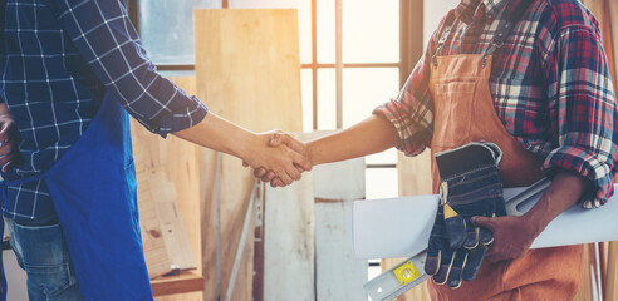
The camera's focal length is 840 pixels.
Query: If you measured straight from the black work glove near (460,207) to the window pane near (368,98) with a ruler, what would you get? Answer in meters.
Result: 1.41
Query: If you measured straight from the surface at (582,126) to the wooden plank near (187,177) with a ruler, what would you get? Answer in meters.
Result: 1.29
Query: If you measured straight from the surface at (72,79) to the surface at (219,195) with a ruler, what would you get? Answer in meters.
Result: 1.00
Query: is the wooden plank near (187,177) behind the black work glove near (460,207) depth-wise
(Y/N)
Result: Y
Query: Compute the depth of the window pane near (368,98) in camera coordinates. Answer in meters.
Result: 2.78
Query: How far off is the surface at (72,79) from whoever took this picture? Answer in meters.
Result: 1.40
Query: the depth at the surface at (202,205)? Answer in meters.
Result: 2.35
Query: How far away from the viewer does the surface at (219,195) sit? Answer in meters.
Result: 2.36
